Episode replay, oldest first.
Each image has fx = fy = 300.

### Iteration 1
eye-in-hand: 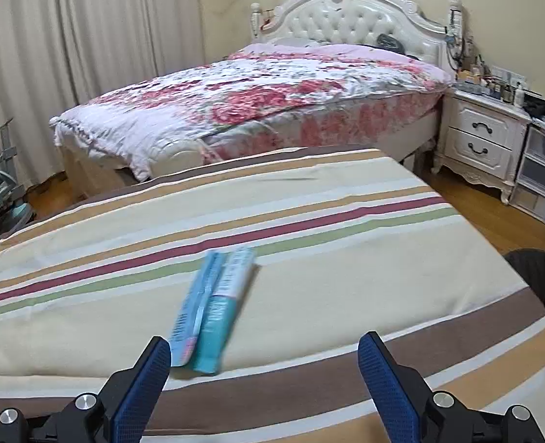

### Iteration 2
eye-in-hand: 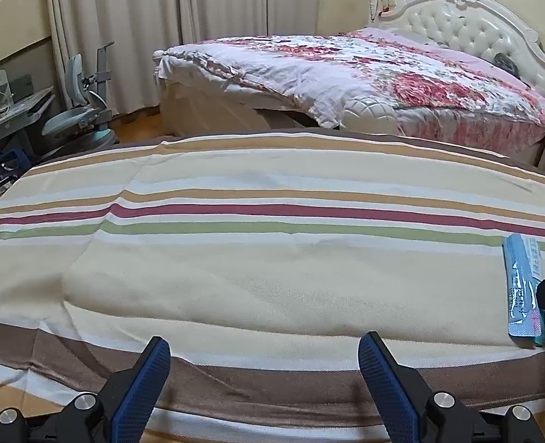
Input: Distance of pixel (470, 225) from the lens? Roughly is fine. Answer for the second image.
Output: approximately 8 in
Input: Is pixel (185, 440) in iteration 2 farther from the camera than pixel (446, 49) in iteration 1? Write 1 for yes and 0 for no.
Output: 0
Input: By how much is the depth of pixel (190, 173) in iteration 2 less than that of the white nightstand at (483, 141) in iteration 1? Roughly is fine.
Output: 42 in
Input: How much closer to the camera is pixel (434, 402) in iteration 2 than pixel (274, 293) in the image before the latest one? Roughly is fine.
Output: 5 in
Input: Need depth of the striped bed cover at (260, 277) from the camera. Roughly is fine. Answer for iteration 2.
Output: approximately 6 in
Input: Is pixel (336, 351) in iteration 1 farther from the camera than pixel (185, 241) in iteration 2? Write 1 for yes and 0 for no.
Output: 0
